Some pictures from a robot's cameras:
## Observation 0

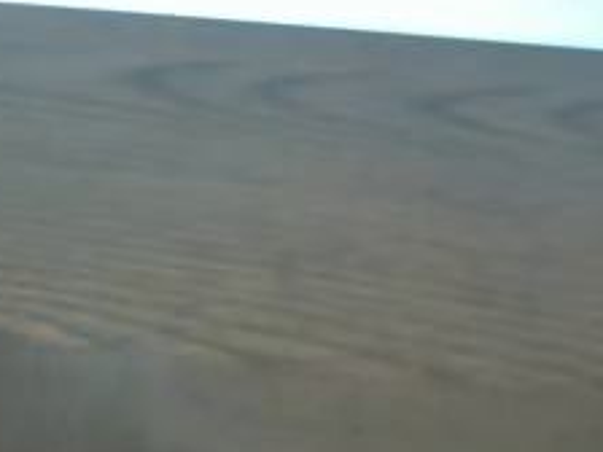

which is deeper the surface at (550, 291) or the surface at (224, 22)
the surface at (224, 22)
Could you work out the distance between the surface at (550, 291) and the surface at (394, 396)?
12.4 cm
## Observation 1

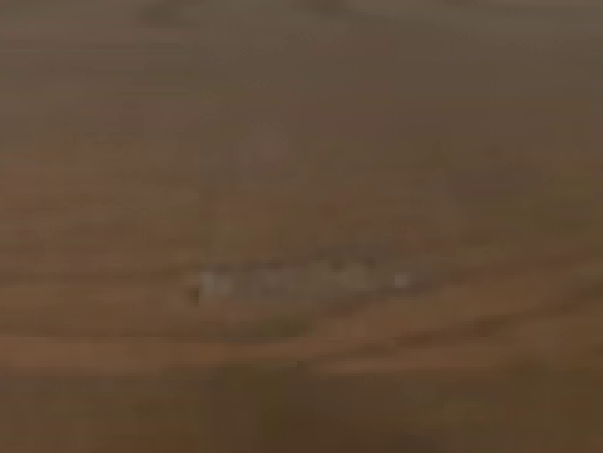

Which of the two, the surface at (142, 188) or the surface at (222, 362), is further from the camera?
the surface at (142, 188)
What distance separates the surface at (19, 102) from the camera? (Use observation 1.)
45.1 cm
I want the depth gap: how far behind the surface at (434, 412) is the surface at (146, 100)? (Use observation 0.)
15.8 cm
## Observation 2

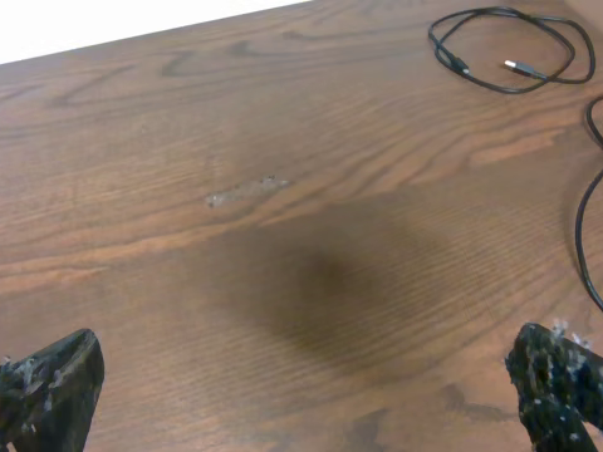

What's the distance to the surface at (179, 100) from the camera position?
47.8 cm
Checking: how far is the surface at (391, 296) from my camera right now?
34.4 cm
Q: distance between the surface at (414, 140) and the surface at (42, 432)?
41.8 cm
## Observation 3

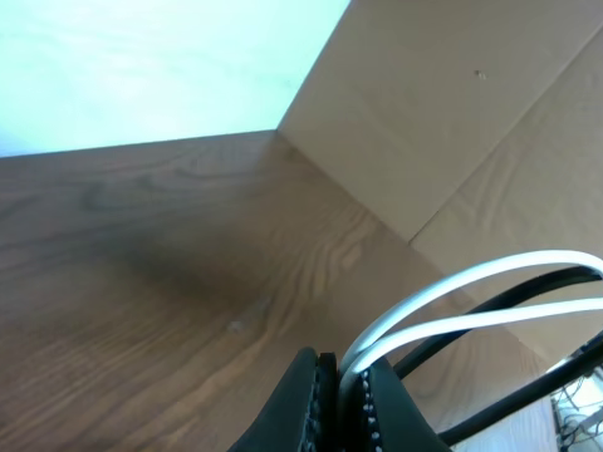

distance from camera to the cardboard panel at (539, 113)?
72.8 cm
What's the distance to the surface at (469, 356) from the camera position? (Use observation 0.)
45.9 cm
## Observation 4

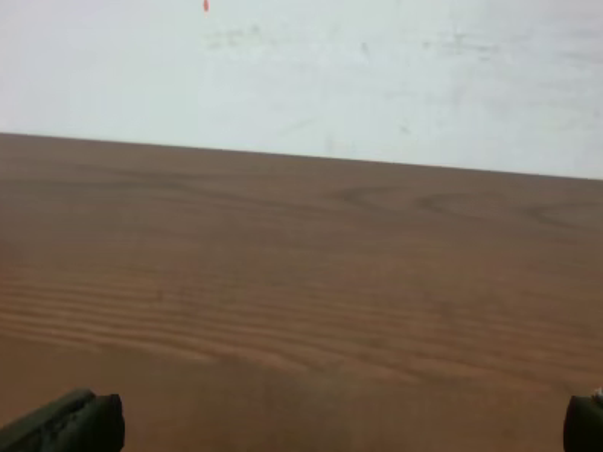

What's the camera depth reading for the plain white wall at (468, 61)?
53.9 cm
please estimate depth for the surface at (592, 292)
38.8 cm
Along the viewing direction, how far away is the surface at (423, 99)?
56.6 cm
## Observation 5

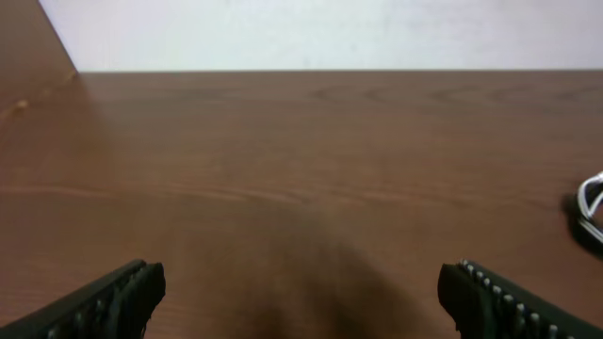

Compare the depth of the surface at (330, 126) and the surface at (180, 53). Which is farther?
the surface at (180, 53)
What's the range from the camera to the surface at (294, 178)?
36.5 cm
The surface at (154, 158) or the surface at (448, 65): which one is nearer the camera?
the surface at (154, 158)
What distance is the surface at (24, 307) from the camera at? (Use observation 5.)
25.8 cm
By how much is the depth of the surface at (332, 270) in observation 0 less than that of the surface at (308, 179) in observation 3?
38.6 cm
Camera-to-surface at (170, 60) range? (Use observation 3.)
56.4 cm
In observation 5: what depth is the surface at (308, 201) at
33.6 cm
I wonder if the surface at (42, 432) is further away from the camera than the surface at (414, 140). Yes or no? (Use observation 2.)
no
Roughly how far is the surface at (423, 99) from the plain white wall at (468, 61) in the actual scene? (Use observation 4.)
6.3 cm
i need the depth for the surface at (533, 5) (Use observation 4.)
50.3 cm
